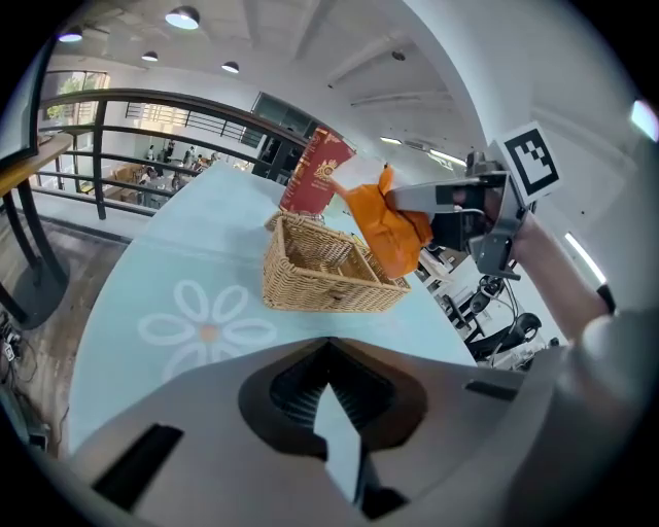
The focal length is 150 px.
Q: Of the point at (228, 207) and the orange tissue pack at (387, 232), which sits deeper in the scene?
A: The point at (228, 207).
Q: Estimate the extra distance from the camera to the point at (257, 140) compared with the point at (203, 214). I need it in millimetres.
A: Roughly 3345 millimeters.
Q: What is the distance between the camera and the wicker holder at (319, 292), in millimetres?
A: Roughly 224 millimeters.
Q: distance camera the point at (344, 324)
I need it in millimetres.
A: Roughly 273 millimeters.
